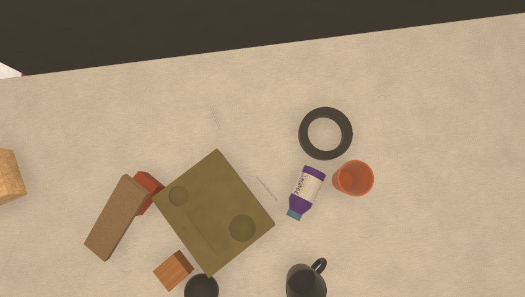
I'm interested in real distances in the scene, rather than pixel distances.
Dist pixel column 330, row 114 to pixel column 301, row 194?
About 0.181 m
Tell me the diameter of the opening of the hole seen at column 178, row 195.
About 0.038 m
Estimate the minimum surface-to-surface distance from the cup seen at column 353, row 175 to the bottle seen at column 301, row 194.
About 0.015 m
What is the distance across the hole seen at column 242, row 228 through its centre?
About 0.050 m
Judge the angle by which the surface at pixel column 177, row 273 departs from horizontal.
About 0°
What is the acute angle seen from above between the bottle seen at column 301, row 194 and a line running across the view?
About 64°
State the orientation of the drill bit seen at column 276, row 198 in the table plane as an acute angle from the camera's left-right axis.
About 49°
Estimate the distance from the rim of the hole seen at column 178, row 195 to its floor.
About 0.009 m
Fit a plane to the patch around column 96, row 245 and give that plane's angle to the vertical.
About 65°
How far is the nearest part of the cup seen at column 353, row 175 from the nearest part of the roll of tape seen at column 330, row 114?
About 0.023 m
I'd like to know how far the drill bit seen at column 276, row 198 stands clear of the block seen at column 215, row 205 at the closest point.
About 0.027 m
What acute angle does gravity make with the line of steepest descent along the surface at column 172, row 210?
About 90°
